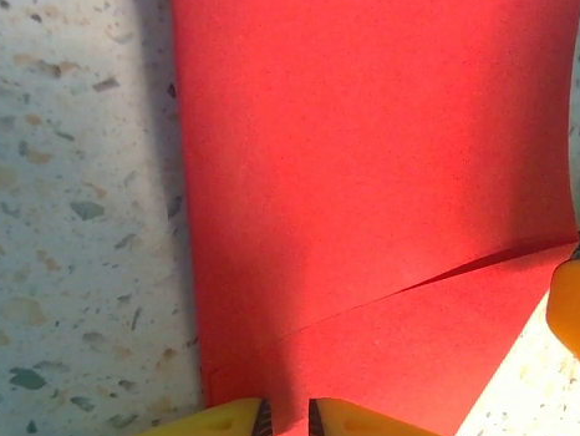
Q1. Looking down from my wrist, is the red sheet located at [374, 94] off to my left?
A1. no

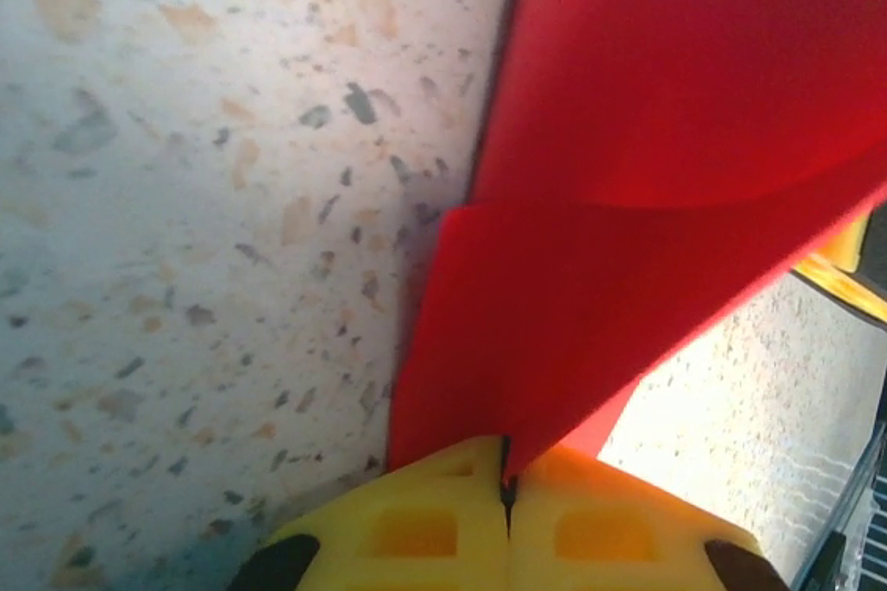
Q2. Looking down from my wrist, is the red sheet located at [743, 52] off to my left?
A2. no

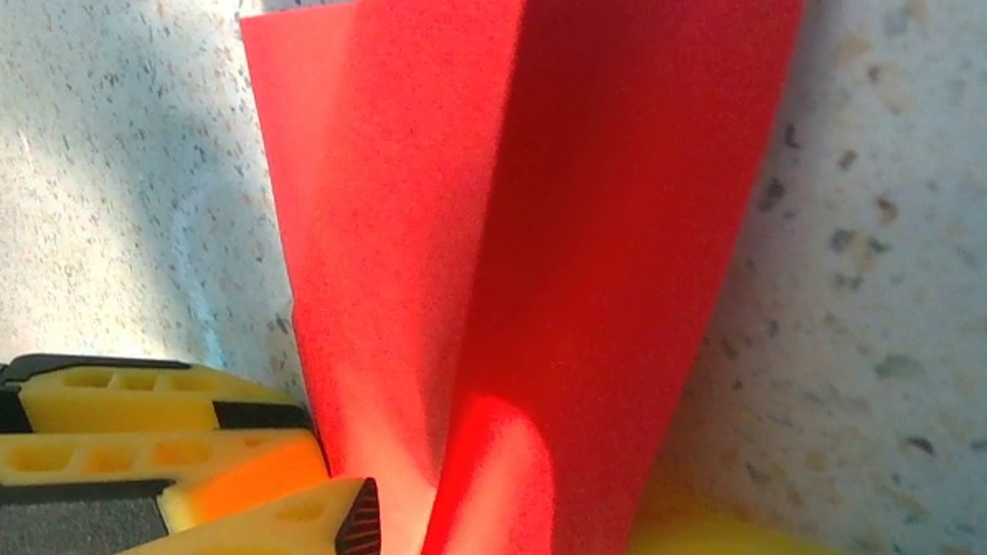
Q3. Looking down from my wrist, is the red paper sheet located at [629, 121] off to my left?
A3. no

